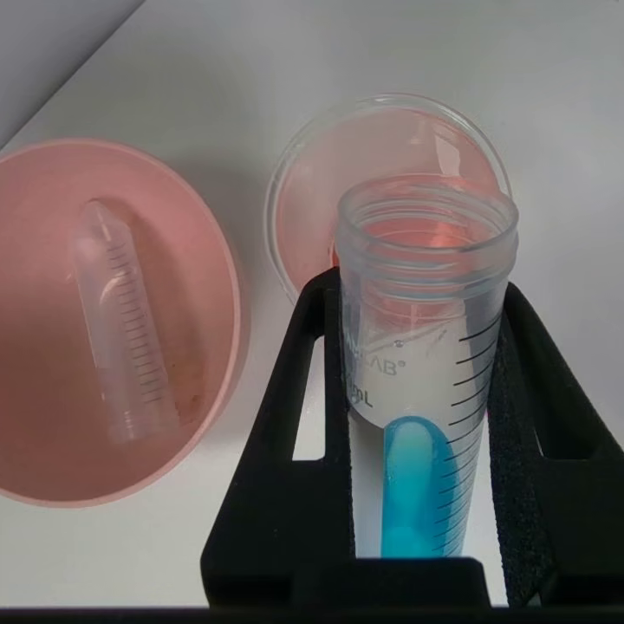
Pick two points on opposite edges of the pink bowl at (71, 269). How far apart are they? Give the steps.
Real size ≈ 14.9 cm
Edges: (71, 139), (71, 505)
Size in the image = 505 - 139 = 366 px
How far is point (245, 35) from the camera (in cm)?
30.5
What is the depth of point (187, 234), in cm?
27.5
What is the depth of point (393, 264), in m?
0.099
